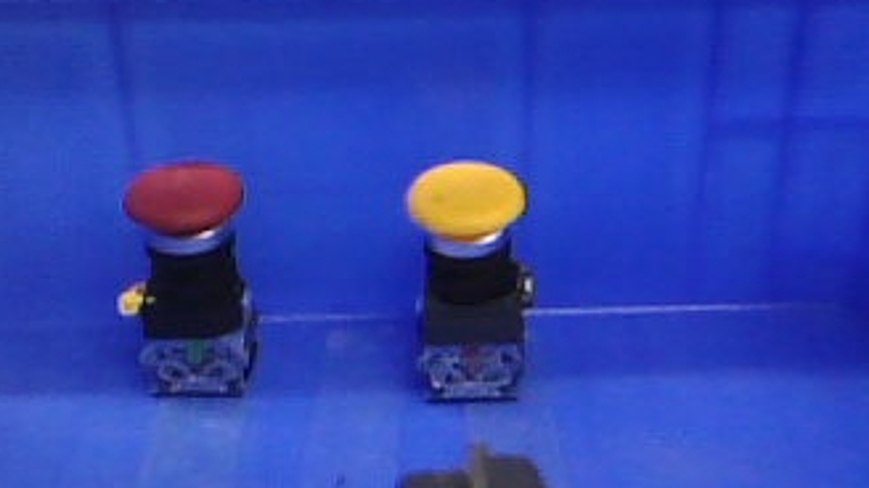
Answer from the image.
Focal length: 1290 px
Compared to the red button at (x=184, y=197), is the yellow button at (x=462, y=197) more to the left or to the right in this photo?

right

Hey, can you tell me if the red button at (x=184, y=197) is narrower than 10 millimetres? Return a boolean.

false

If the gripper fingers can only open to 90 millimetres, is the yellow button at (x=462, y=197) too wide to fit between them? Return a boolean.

false

